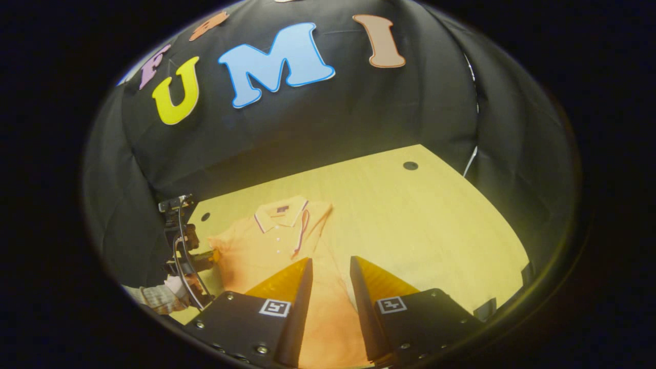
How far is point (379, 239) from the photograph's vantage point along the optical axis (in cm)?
33.8

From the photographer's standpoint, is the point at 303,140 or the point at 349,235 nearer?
the point at 349,235

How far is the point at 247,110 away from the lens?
0.472 metres

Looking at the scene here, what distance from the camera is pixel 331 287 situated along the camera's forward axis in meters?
0.260

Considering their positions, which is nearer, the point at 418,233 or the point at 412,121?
the point at 418,233

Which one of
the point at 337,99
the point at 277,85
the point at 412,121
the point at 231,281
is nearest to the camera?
the point at 231,281

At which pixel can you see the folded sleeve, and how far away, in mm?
(306, 225), 421 mm

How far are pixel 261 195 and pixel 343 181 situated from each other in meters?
0.339

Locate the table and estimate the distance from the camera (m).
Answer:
(425, 230), 0.316 m

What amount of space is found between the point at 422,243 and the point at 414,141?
546 mm

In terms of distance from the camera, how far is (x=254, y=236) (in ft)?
1.404

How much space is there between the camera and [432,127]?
1.821 feet

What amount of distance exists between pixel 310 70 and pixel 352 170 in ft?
1.452

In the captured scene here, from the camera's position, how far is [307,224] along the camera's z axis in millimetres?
423

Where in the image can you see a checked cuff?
(164, 296)

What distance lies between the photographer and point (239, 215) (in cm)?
54.9

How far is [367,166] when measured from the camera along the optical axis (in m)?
0.610

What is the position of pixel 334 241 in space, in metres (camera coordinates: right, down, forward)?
(0.013, 0.140, 0.370)

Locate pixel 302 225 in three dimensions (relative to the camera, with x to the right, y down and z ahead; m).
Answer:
(-0.070, 0.111, 0.423)

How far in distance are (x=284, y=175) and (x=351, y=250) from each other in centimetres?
49.1
